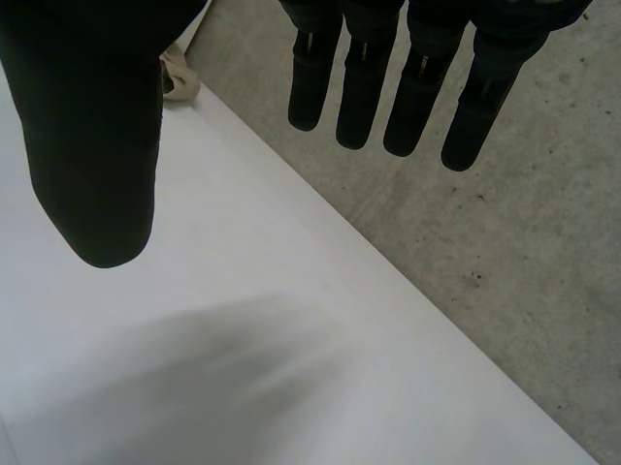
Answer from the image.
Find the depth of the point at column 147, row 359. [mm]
208 mm, roughly.
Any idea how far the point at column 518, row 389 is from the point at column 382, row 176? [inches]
The distance is about 14.5 in.
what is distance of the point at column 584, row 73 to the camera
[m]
0.497 m, roughly.
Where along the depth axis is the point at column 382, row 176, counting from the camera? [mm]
Maybe 639 mm.
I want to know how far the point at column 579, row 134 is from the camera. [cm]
It's roughly 49.9 cm from the lens.
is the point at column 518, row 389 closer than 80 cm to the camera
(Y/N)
Y
